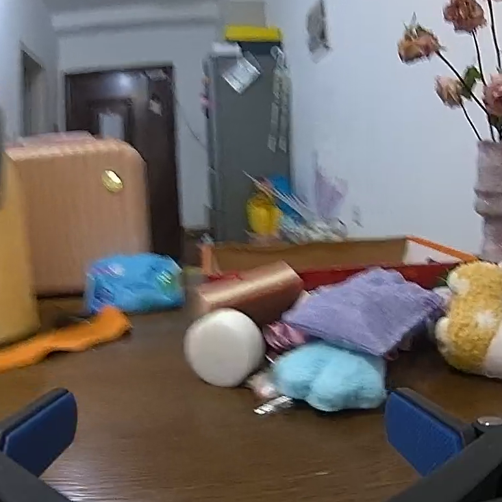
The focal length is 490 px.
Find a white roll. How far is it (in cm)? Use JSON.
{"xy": [224, 347], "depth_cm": 39.1}
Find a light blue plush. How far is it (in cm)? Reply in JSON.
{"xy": [330, 376], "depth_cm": 34.2}
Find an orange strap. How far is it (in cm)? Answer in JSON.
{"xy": [41, 347], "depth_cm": 49.5}
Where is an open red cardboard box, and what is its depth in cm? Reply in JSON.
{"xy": [339, 253], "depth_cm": 74.0}
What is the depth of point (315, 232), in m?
2.313
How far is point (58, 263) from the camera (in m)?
0.715
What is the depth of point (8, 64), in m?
2.958
